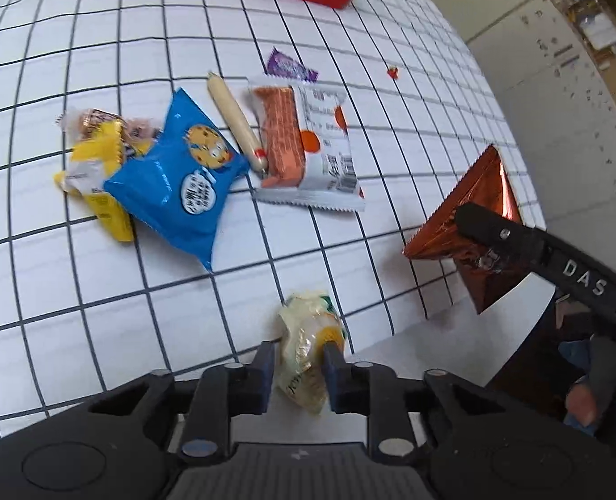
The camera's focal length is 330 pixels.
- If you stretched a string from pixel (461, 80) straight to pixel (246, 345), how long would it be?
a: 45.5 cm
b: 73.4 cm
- a
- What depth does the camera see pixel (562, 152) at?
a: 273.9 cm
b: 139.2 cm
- b
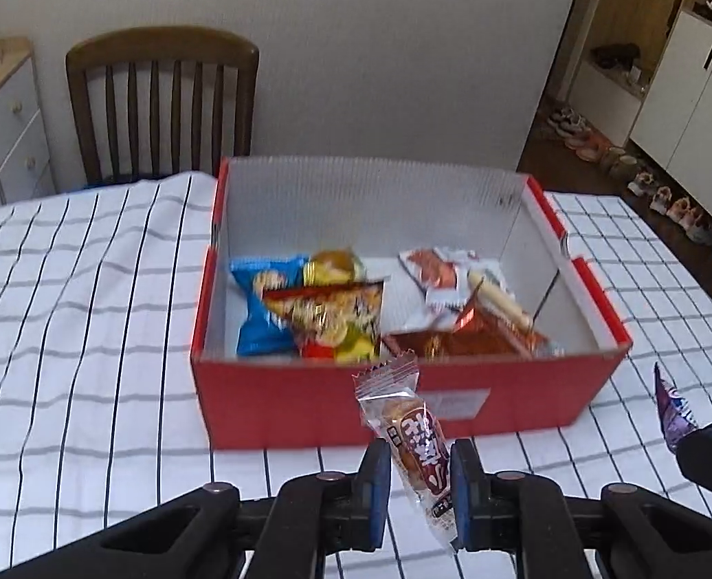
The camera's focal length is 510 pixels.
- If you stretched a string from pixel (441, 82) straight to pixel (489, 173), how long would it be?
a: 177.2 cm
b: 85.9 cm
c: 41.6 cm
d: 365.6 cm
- b
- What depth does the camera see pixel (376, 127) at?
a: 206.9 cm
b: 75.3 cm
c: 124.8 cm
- c
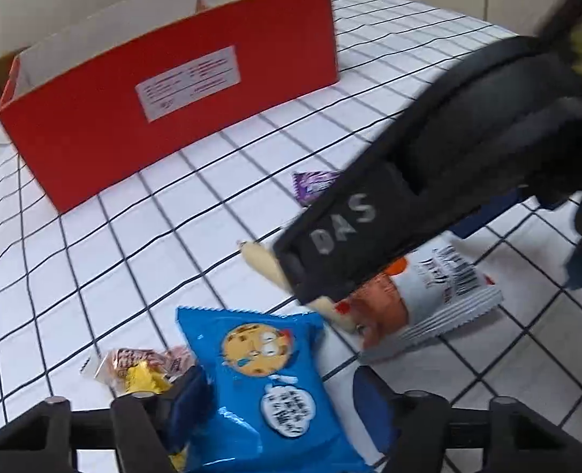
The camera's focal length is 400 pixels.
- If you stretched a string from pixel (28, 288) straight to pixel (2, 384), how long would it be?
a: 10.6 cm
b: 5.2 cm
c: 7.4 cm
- c
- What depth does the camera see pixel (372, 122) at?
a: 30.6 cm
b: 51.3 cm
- a
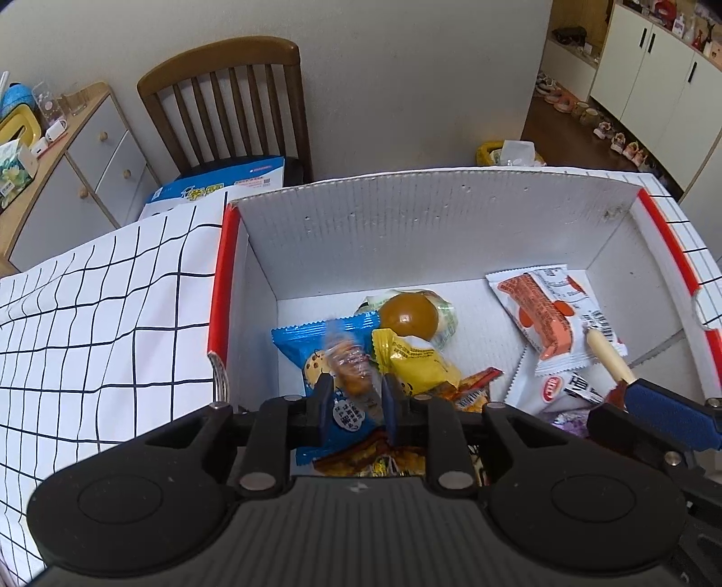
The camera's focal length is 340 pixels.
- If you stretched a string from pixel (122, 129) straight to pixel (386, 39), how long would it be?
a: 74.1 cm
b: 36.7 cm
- a
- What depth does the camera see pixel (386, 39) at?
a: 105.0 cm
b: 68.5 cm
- b
